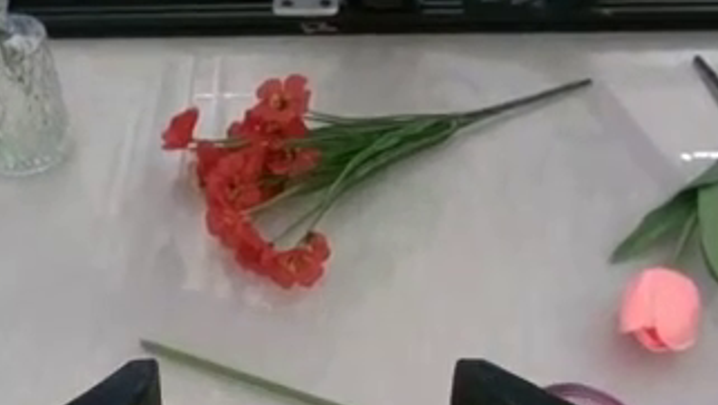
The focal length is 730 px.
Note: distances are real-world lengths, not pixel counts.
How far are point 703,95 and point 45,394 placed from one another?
480 millimetres

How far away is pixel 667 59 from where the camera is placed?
59.0cm

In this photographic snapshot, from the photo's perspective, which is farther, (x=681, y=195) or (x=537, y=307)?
(x=681, y=195)

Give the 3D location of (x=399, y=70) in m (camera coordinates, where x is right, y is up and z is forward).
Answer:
(0.027, 0.097, 0.564)

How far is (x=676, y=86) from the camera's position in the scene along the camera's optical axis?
562 millimetres

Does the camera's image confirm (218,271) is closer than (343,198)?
Yes

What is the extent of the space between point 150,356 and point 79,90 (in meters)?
0.257

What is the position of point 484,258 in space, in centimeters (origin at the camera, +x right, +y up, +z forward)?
(6.9, -3.3, 42.5)

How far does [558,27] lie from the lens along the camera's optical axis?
61.1 centimetres

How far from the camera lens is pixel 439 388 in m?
0.358

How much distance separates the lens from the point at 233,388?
34.8 cm

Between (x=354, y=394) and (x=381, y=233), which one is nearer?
(x=354, y=394)

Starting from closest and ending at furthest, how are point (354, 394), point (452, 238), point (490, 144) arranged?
point (354, 394), point (452, 238), point (490, 144)

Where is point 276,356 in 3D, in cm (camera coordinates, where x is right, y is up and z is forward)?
(-4.3, -7.9, 36.4)

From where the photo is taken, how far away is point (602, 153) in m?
0.502

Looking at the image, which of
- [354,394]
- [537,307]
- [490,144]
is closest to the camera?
[354,394]

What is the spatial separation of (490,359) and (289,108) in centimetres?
18.2

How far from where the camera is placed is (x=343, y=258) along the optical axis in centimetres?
41.7

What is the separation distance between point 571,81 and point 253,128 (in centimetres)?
25.0

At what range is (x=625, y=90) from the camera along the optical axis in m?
0.555

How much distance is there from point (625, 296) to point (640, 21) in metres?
0.303

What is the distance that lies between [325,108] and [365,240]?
0.133 metres

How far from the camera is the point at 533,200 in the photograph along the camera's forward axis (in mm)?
464
